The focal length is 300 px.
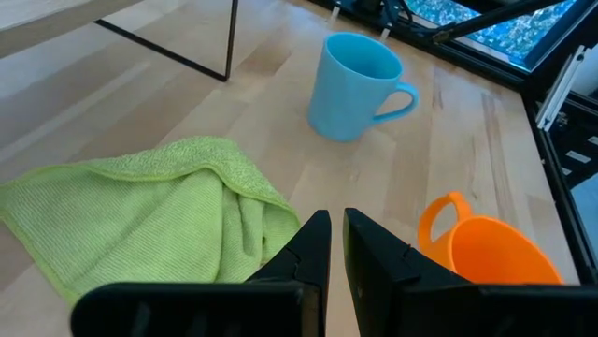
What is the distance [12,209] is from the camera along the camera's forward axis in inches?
8.47

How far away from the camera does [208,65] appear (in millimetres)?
392

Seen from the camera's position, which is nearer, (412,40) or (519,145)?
(519,145)

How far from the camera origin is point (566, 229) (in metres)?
0.382

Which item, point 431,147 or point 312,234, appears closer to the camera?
point 312,234

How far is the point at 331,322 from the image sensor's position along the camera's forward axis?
23.3cm

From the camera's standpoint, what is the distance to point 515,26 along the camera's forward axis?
585 millimetres

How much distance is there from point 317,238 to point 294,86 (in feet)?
1.183

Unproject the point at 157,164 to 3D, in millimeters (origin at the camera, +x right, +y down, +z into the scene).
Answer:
(-121, -6, 252)

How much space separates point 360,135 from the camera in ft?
1.223

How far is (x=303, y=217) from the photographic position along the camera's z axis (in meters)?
0.286

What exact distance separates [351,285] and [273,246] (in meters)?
0.184

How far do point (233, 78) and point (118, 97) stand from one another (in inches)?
5.31

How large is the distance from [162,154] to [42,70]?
0.604 ft

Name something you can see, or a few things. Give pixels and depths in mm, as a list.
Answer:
- blue mug (355, 84): 298 mm
- orange mug (486, 253): 231 mm
- green cloth (160, 206): 233 mm

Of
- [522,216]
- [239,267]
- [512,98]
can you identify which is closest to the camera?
[239,267]

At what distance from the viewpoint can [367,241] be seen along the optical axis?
0.259ft

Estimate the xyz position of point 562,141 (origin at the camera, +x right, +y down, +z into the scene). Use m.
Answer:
(0.540, -0.062, 0.621)
